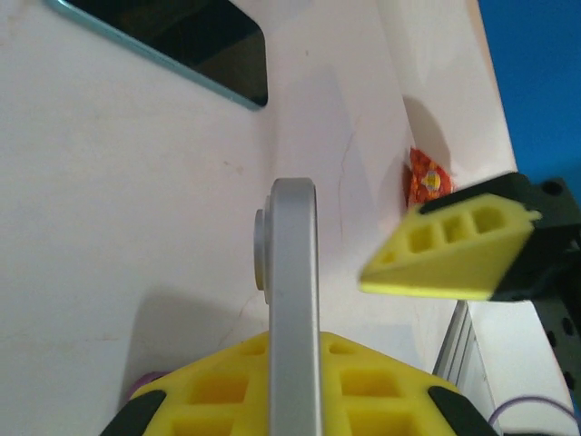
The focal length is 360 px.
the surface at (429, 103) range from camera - 23 in
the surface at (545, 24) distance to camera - 19 in
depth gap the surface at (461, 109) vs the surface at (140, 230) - 16 in
